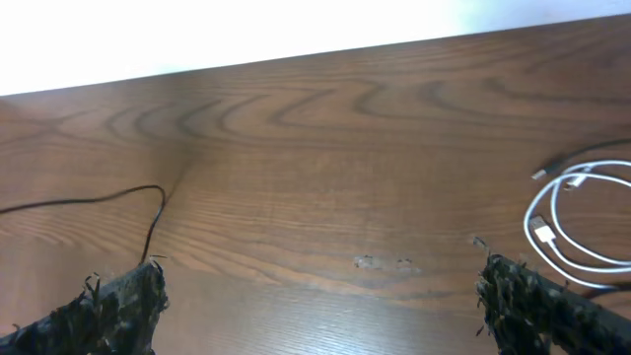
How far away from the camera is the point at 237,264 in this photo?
47.6 centimetres

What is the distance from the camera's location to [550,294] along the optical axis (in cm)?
6.7

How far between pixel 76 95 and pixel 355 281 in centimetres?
75.2

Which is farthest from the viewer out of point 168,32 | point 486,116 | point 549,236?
point 168,32

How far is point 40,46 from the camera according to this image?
0.58 m

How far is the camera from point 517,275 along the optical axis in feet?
0.25

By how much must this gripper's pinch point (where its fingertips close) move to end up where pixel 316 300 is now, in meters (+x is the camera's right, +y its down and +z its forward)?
(0.006, 0.129, 0.325)

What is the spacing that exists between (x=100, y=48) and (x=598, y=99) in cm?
73.9

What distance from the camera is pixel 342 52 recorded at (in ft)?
1.60

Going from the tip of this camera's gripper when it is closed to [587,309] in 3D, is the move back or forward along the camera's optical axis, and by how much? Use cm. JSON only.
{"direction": "back", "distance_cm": 3.5}

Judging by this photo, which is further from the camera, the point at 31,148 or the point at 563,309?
the point at 31,148

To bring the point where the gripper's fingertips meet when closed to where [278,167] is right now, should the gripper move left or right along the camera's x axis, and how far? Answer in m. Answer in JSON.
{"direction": "left", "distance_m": 0.051}

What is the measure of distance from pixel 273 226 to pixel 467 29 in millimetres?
373

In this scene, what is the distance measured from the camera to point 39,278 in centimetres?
63.7

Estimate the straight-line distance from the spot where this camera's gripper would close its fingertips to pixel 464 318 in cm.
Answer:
33.3

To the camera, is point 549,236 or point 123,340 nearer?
point 123,340

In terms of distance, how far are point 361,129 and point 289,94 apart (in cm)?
13.7

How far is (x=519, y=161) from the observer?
368 mm

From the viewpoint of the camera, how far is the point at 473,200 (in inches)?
14.82

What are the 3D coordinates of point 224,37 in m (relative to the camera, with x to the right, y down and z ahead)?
(-0.135, -0.212, 0.490)

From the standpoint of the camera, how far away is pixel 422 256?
384 millimetres

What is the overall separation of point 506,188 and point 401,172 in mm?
120

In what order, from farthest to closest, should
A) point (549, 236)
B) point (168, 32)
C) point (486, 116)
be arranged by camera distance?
point (168, 32) → point (486, 116) → point (549, 236)

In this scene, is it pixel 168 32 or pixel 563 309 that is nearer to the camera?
pixel 563 309

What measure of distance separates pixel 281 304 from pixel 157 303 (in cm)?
36.9

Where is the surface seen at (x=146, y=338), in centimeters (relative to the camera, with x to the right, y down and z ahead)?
(-4.6, 4.5, 8.8)

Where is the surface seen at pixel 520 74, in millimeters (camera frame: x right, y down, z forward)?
(254, -124, 387)
